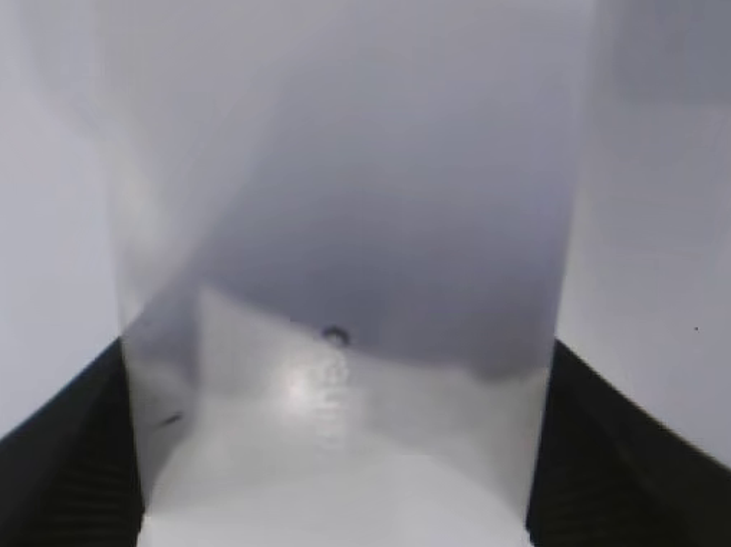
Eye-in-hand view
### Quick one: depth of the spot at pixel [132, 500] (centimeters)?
10.6 cm

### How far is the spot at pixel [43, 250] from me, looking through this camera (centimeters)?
21.9 cm

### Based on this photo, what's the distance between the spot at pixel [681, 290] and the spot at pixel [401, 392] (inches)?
6.3 in

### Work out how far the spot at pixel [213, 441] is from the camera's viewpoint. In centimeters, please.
10.8 cm

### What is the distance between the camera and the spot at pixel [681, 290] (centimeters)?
23.2 cm

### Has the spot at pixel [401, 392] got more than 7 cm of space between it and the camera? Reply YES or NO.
YES

